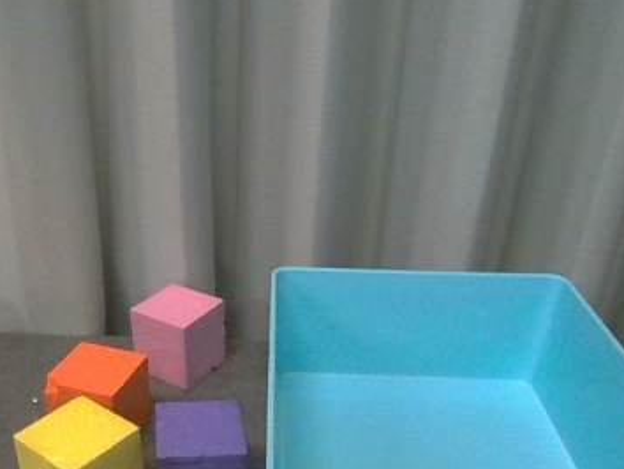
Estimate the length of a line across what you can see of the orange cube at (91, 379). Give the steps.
Real span ≈ 7.6 cm
Edges: (49, 372), (148, 390)
Span in pixels = √((148 - 49)² + (390 - 372)²) = 101 px
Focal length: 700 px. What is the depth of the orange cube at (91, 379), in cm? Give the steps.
Distance from the camera = focal length · real span / span in pixels = 700 · 7.6 / 101 = 52.7 cm
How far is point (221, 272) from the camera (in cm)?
70.9
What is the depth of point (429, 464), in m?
0.523
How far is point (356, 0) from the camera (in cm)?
57.1
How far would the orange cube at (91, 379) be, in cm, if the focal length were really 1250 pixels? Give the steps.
Distance from the camera = focal length · real span / span in pixels = 1250 · 7.6 / 101 = 94.1 cm
